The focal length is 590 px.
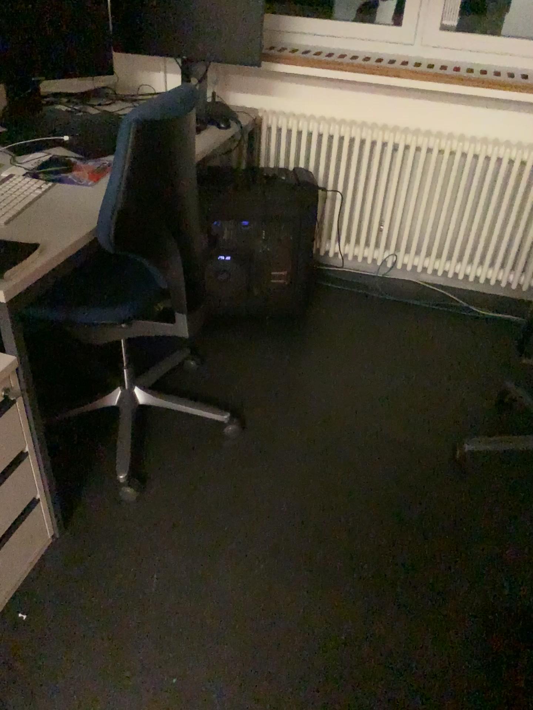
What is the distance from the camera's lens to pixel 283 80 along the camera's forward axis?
2.56 metres

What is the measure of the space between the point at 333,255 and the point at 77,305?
5.07ft

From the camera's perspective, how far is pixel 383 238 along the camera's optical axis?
275 cm

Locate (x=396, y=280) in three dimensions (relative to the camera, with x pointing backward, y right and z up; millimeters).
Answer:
(-2859, 638, 327)

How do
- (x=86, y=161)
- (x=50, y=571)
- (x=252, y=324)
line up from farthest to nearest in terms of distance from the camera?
(x=252, y=324) → (x=86, y=161) → (x=50, y=571)

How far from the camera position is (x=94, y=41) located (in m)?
2.03

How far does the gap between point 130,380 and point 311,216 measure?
97 centimetres

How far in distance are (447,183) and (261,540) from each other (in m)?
1.73

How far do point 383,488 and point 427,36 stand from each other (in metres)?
1.83

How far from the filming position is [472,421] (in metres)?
2.06

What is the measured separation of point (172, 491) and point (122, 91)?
155cm

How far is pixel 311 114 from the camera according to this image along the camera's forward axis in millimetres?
2584

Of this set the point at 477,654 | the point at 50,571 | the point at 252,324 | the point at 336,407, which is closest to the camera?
the point at 477,654

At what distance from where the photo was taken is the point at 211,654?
4.44ft

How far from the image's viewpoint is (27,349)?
81.4 inches

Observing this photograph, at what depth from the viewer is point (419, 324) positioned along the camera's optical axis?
2.59 meters

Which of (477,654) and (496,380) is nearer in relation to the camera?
(477,654)

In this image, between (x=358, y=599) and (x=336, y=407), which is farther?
(x=336, y=407)

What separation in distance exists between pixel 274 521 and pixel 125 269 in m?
0.86

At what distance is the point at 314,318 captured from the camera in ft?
8.50

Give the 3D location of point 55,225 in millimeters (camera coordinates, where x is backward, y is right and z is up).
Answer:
(-1413, -503, 295)

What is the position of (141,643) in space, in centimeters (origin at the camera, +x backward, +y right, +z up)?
(-136, -29, -68)

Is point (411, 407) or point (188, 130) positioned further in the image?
point (411, 407)
